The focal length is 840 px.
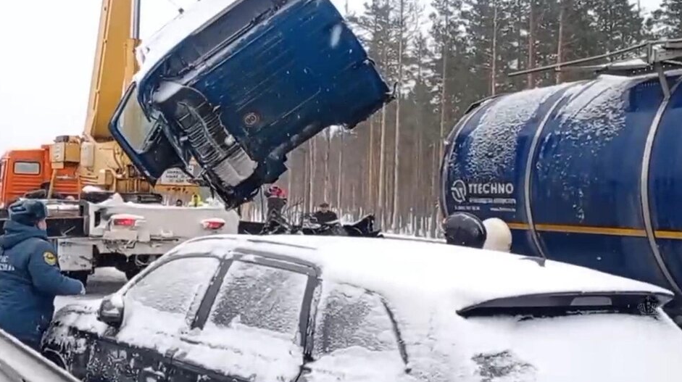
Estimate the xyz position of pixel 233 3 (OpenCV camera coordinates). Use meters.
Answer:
(-1.14, -1.98, 8.87)

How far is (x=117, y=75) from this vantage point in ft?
45.7

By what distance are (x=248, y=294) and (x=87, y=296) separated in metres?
3.71

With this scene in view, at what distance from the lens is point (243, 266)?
4087mm

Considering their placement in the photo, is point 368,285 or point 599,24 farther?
point 599,24

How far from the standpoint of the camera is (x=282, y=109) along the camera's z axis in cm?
923

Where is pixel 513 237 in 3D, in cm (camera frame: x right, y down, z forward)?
(144, 39, 706)

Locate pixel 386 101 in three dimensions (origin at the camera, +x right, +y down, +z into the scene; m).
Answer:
(0.53, -1.03, 9.79)

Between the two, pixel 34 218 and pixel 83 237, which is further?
pixel 83 237

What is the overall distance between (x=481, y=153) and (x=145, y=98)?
11.9 ft

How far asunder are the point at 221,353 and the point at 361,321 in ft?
3.05

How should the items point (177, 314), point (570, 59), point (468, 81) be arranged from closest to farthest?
point (177, 314), point (570, 59), point (468, 81)

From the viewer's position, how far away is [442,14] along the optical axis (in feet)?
143

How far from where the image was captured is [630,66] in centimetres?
636

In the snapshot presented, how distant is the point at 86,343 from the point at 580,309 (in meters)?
3.14

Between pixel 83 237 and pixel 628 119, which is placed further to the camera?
pixel 83 237

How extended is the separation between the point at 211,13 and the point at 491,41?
30.0 m

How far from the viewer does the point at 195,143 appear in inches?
357

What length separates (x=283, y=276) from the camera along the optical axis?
12.4 feet

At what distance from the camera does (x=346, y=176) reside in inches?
2366

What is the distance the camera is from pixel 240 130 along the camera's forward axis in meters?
9.13

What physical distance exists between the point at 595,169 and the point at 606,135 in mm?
268

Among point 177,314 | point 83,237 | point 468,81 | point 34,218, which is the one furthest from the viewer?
point 468,81
